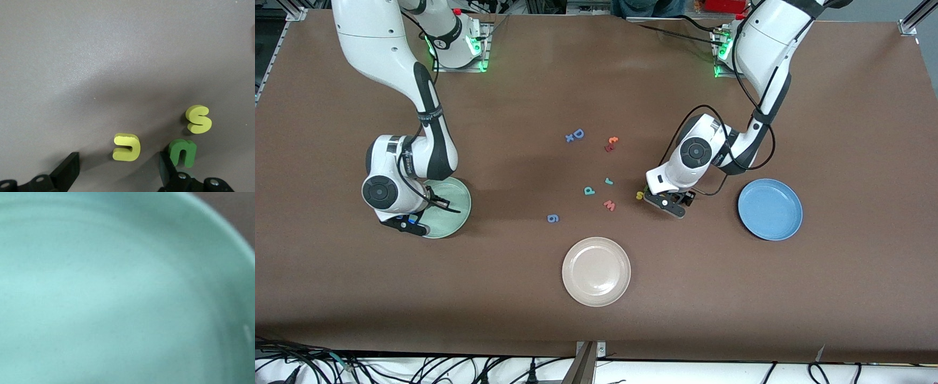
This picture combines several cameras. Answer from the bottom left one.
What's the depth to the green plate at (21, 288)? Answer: Approx. 13.9 centimeters.
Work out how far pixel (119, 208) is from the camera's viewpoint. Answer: Approx. 13.1 centimeters.
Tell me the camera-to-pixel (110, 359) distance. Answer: Approx. 15.3 centimeters.
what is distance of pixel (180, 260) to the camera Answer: Approx. 14.3 centimeters.
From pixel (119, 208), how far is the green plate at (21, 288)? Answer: Approx. 4.8 centimeters.
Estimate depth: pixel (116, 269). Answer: Approx. 14.5 centimeters.
